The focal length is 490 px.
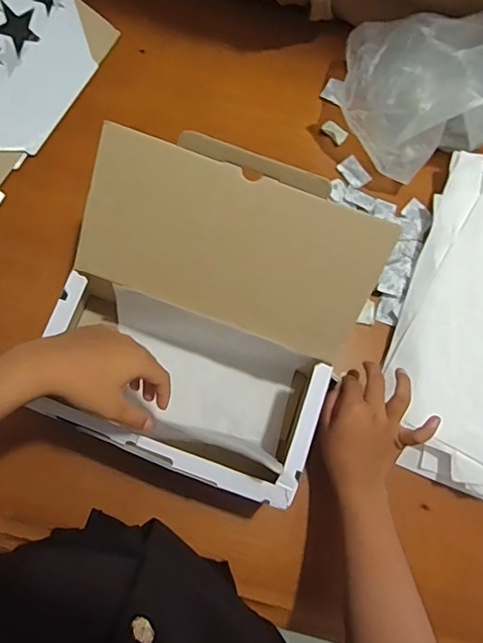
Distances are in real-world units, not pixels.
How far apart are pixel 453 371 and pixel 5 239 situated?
560 mm

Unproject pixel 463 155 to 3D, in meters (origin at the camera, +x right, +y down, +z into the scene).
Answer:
(0.264, -0.201, 0.633)

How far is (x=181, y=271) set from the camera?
50.0 centimetres

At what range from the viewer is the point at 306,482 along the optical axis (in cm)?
56.6

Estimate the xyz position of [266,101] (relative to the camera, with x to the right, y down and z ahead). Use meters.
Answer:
(0.030, -0.300, 0.680)

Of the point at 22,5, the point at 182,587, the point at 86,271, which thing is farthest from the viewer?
the point at 22,5

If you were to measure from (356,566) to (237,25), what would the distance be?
69.1 centimetres

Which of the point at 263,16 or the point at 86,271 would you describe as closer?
the point at 86,271

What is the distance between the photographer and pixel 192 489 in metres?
0.55

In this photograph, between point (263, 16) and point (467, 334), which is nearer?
point (467, 334)

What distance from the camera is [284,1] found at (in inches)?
26.25

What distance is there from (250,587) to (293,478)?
0.504ft

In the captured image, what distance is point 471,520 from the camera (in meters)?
0.57

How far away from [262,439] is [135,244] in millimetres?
261

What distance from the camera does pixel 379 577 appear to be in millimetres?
415

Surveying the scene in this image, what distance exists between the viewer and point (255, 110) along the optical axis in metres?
0.68

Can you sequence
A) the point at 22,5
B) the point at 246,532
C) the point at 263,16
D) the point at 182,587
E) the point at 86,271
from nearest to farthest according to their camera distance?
the point at 182,587, the point at 86,271, the point at 246,532, the point at 22,5, the point at 263,16

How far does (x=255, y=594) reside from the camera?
0.52 m

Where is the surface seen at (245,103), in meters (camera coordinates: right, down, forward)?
(0.001, -0.298, 0.680)

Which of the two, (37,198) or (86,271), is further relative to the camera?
(37,198)

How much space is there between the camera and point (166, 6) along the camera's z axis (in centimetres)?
69.4

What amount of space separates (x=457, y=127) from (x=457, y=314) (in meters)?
0.24

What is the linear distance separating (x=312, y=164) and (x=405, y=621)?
51.7 cm
